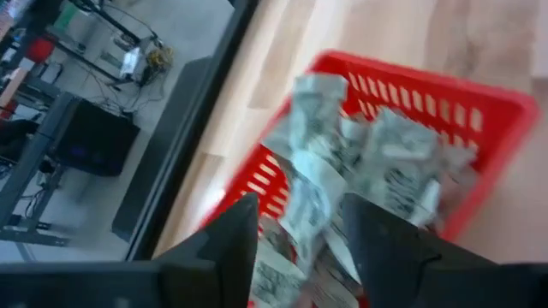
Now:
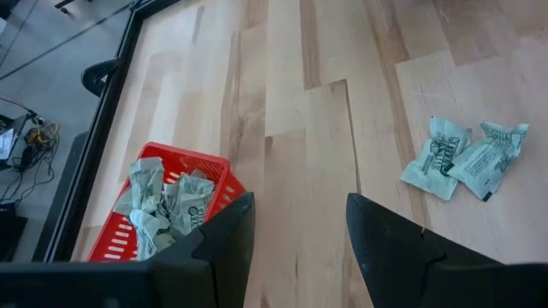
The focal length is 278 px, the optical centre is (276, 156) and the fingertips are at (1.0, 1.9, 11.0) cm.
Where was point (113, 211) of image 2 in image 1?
[260, 144]
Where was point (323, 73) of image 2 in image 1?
out of view
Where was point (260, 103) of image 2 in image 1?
[522, 18]
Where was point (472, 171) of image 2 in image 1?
out of view
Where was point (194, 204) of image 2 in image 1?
[400, 167]
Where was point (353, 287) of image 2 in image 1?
out of view
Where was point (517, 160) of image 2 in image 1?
out of view
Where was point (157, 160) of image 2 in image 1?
[337, 81]
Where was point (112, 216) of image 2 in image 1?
[257, 149]
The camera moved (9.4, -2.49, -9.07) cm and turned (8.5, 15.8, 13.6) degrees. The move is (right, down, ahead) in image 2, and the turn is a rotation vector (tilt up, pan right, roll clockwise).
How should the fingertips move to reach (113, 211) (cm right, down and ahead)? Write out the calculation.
Same point in image 1: (260, 144)
Lens distortion: small
With the camera's turn undone = (260, 144) rotated by (-8.5, -15.8, -13.6) degrees = (183, 200)
Shift in x = 183 − 113 = 70 px
Pixels from centre = 183 − 276 = -93 px
Depth = (focal length × move right − pixels from centre × move ahead) / shift = (278 × 9.4 − (-93) × (-9.07)) / 70 = (2613.2 − 843.51) / 70 = 1769.69 / 70 = 25.3 cm
Right of the camera ≈ -15.0 cm
Down from the camera ≈ 5.1 cm
From the fingertips = (right, down, depth) − fingertips = (-15.0, 5.1, 25.3) − (1.0, 1.9, 11.0) = (-16.0, 3.2, 14.3) cm
Would the fingertips close on that exact spot? no
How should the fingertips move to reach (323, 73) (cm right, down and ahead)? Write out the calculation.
Same point in image 1: out of view, so can't triangulate
Depth by eye ≈ 27.9 cm
Right of the camera = (x − centre x) × depth / focal length = (323 − 276) × 27.9 / 278 = 4.7 cm
Down from the camera = (y − centre y) × depth / focal length = (73 − 156) × 27.9 / 278 = -8.3 cm
From the fingertips = (right, down, depth) − fingertips = (4.7, -8.3, 27.9) − (1.0, 1.9, 11.0) = (3.7, -10.2, 16.9) cm
Would the fingertips close on that exact spot? no
